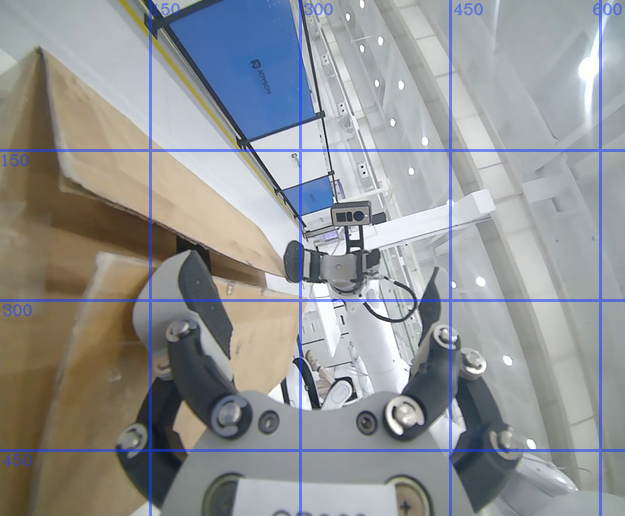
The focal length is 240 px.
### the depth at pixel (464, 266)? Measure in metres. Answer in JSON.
{"answer_m": 5.62}

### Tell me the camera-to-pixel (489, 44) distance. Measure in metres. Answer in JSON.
{"answer_m": 3.83}

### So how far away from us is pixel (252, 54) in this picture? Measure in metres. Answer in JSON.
{"answer_m": 1.91}

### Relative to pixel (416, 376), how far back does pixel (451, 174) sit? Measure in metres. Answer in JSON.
{"answer_m": 5.01}

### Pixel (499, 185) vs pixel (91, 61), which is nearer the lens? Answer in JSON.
{"answer": "pixel (91, 61)"}

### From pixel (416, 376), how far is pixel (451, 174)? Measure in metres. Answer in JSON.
{"answer_m": 6.10}

